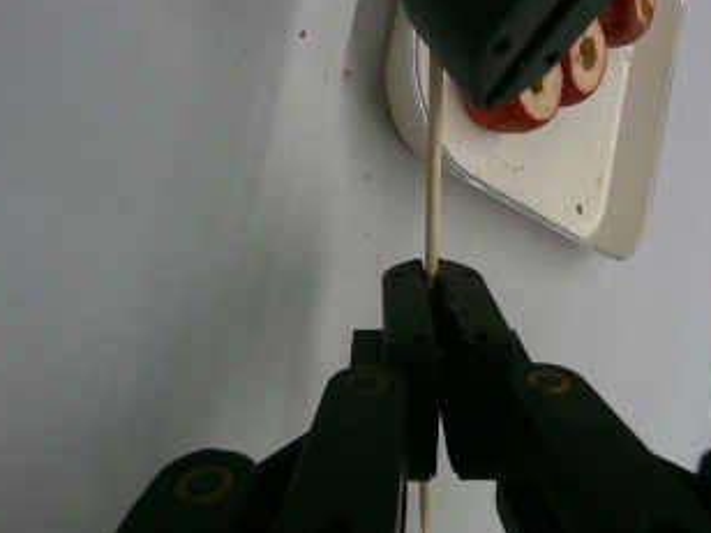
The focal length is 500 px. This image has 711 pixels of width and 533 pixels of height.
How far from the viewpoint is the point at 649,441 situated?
28.2 cm

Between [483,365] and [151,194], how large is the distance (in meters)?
0.072

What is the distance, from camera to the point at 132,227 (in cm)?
10.0

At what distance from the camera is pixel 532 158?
0.179m

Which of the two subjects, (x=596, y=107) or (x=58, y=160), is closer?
(x=58, y=160)

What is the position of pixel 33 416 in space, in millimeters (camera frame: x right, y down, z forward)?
(-57, 27, 92)

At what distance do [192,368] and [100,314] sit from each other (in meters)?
0.022

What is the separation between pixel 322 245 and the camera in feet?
0.421

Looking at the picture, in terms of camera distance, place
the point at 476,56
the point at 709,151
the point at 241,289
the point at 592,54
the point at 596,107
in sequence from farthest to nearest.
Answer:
the point at 709,151
the point at 596,107
the point at 592,54
the point at 241,289
the point at 476,56

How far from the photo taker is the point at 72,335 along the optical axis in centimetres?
9.5

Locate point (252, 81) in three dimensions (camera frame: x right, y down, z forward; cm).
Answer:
(-2.3, -4.1, 11.3)

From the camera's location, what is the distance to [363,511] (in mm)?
47

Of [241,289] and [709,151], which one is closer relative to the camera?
[241,289]

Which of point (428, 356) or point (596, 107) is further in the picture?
point (596, 107)

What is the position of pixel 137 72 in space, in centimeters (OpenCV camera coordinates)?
(-4.2, -3.7, 9.8)

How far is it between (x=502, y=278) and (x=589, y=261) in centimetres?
6.6

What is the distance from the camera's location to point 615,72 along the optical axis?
21.5 centimetres

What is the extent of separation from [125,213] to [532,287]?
14.6cm

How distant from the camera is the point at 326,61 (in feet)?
0.409

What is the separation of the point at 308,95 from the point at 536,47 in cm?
6.2

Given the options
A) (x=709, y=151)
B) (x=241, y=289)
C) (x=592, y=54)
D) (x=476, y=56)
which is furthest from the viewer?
(x=709, y=151)

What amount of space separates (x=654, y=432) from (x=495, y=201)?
0.209m

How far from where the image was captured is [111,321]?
0.099 meters
